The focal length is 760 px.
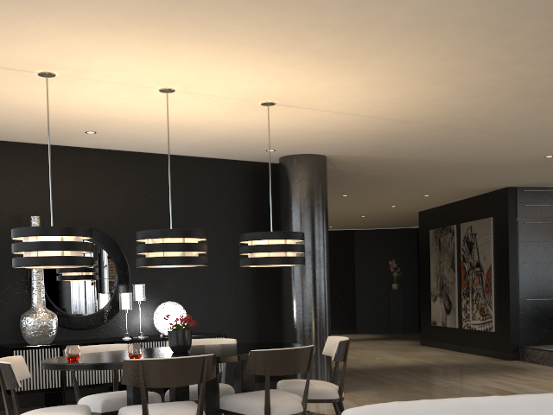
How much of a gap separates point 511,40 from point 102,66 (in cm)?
264

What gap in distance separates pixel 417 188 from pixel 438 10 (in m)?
7.83

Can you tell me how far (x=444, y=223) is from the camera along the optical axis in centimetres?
1444

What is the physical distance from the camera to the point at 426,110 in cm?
677

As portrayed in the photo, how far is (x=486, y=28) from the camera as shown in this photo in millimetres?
4704

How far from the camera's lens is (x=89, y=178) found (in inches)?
314

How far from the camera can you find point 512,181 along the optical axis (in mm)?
11470

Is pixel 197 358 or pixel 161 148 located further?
pixel 161 148

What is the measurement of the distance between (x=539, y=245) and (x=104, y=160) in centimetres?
725

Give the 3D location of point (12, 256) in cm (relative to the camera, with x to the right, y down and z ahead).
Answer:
(-258, 48, 746)

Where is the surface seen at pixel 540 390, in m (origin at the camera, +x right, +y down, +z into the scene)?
(3.00, 2.06, 8.45)

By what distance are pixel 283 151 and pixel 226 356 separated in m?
3.73

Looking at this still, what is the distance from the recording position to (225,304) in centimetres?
870

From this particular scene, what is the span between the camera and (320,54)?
513cm

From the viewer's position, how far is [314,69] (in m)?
5.46

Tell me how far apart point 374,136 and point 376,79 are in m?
2.10

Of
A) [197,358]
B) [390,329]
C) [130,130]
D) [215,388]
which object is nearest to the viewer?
[197,358]

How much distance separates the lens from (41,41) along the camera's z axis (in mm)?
4722

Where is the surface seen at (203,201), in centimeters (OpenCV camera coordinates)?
(-82, -6, 869)

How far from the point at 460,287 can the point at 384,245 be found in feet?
20.8

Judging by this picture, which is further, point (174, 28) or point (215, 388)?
point (215, 388)

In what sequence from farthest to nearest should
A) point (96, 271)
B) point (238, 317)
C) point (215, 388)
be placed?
point (238, 317) → point (96, 271) → point (215, 388)

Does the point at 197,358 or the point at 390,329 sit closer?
the point at 197,358
